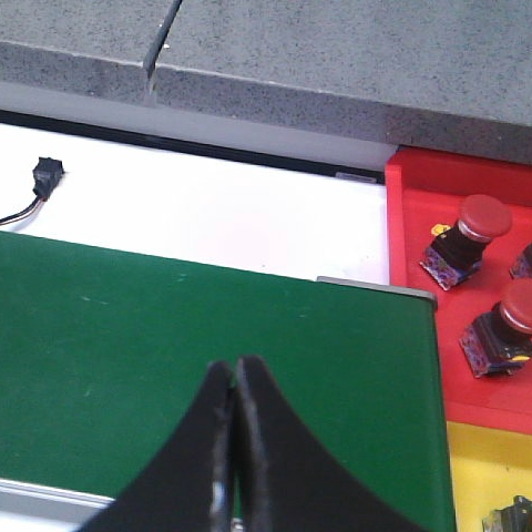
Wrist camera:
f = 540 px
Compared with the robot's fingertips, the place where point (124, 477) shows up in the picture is lower.
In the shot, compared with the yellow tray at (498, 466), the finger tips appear higher.
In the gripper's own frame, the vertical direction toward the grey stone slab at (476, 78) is up.
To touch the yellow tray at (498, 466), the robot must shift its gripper 0.17 m to the right, 0.18 m down and 0.19 m forward.
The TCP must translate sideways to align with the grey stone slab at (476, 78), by 0.20 m to the right.
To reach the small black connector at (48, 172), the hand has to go left.
